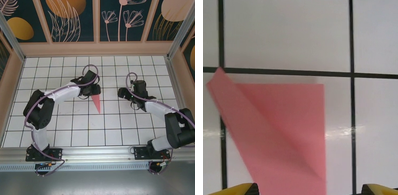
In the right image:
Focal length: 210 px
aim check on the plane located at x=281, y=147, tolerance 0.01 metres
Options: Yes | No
No

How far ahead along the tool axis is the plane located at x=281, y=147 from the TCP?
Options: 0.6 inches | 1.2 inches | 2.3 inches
2.3 inches

